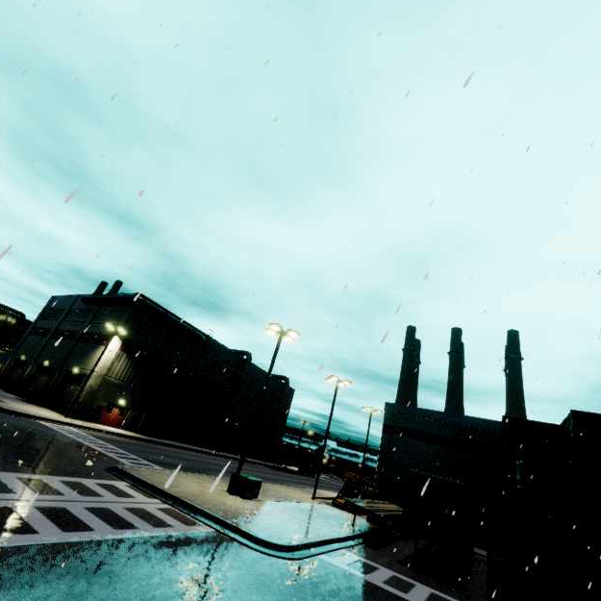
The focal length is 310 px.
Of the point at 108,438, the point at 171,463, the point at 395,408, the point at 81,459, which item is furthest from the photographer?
the point at 395,408

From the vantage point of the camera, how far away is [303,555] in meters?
11.1

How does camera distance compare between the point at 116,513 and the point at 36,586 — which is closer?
the point at 36,586

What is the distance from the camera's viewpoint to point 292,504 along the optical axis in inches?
789

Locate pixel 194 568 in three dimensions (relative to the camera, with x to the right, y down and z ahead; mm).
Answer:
(-2650, 6774, 7776)

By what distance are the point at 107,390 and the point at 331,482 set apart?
46892mm

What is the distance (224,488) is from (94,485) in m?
8.15

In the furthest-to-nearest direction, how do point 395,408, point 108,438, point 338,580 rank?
point 395,408 > point 108,438 > point 338,580

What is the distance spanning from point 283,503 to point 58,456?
12.7m

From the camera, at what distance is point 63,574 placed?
5.96 meters

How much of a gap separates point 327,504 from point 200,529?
1752 cm

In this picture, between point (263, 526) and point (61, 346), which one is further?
point (61, 346)

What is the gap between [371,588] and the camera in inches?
397

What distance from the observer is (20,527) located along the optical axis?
7.26m

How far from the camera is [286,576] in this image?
898 centimetres

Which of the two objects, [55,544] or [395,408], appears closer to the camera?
[55,544]

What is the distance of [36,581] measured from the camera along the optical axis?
5524 mm

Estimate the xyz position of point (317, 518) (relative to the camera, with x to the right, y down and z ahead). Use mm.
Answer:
(1013, 12583, 17684)

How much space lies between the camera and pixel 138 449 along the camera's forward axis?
26.2 metres

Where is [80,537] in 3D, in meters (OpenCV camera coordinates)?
(-5.43, 5.87, 7.66)

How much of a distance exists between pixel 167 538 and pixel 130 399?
32765 millimetres

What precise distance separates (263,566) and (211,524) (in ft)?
10.5

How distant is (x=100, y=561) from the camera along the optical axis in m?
6.83
